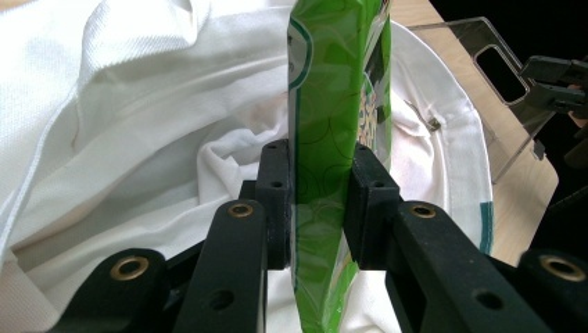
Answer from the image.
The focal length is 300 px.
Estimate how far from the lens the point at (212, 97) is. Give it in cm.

17.9cm

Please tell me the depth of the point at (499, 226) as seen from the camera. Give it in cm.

36.1cm

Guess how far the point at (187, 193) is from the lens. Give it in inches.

7.5in

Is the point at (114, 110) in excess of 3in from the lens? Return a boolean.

true

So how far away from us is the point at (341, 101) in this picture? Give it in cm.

8.2cm

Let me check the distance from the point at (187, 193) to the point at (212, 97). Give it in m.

0.062m

